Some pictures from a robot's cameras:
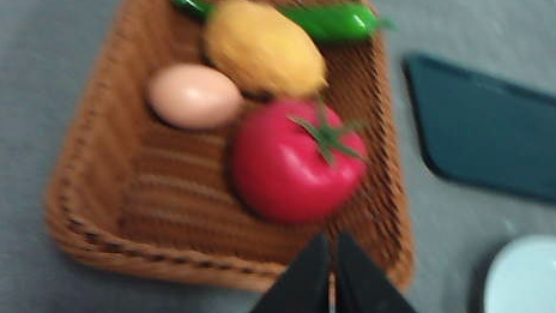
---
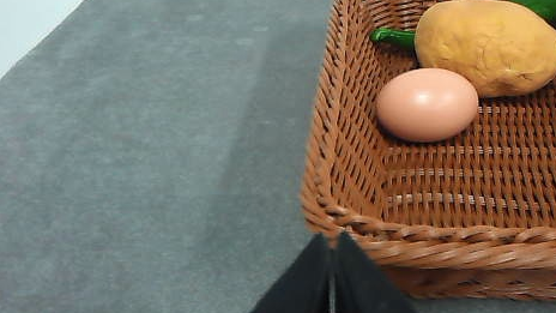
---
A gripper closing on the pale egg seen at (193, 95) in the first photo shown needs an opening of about 4.3 cm.
